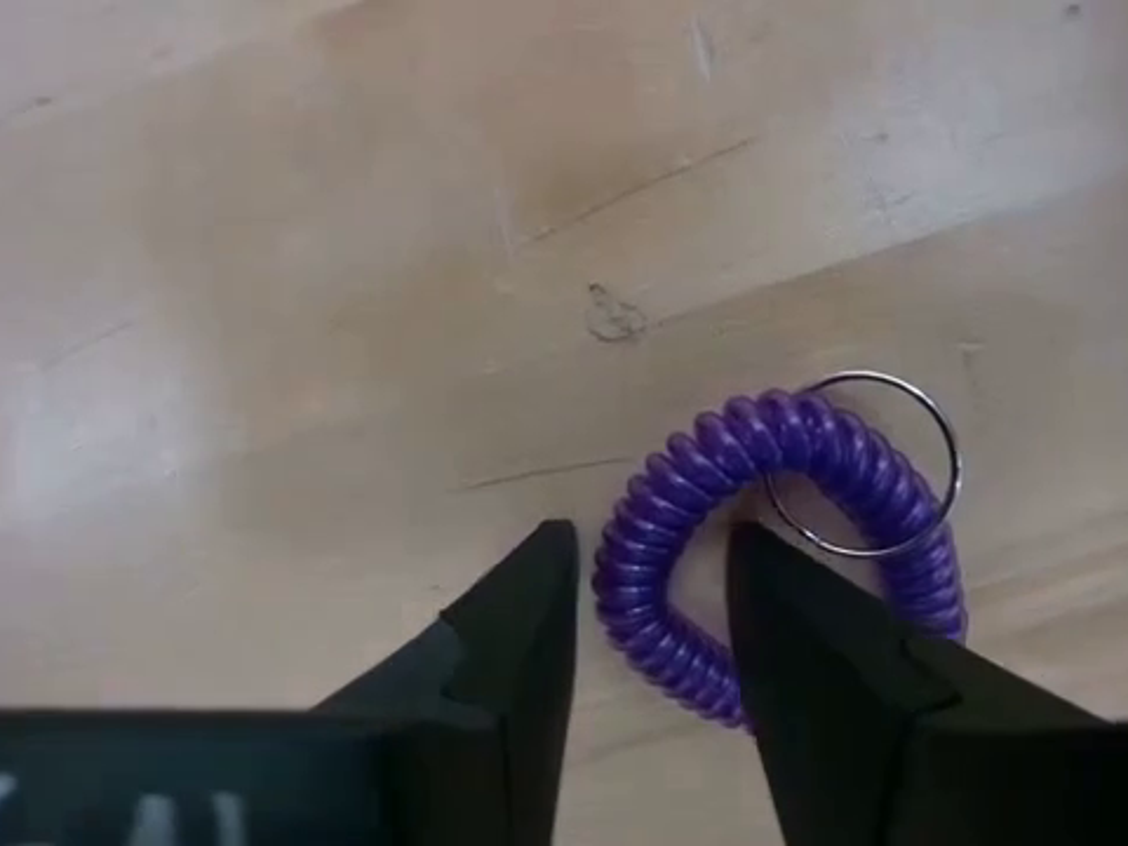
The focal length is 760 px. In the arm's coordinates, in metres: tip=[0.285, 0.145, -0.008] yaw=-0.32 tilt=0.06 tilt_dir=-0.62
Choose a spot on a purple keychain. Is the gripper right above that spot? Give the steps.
Purple keychain: pixel (642, 536)
Where the gripper would land: (666, 563)
Error right in the image ≈ -0.005 m
Error up in the image ≈ 0.012 m
Image right, in the arm's axes = (cos(yaw), sin(yaw)) = (cos(-0.32), sin(-0.32)) = (0.949, -0.315)
Image up, in the arm's axes = (-sin(yaw), cos(yaw)) = (0.315, 0.949)
Move = error right × image right + error up × image up = -0.005 × (0.949, -0.315) + 0.012 × (0.315, 0.949) = (-0.001, 0.013) m
New position = tip + move = (0.285, 0.145) + (-0.001, 0.013) = (0.284, 0.158) m
Distance to move = √((-0.001)² + 0.013²) = 0.013 m
Lined up (within 0.02 m)? 0.013 < 0.02, so yes
